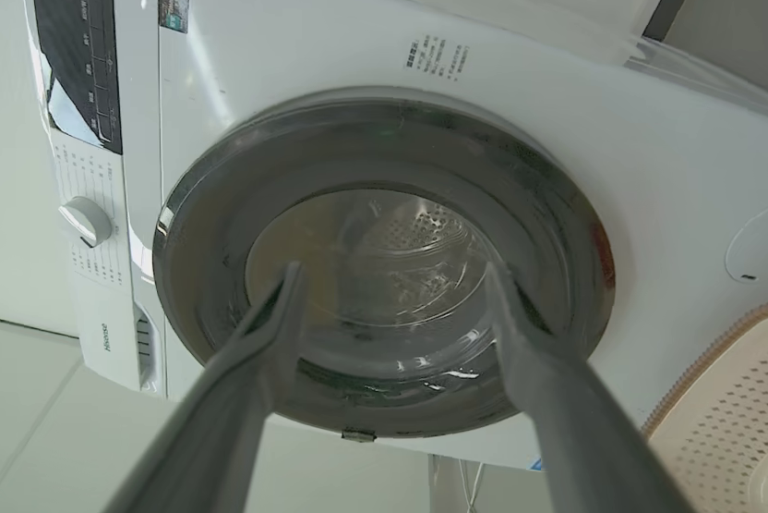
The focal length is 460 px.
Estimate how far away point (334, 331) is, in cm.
64.2
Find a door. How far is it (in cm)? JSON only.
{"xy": [374, 134], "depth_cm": 37.0}
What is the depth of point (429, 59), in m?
0.38
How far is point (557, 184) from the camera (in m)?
0.39
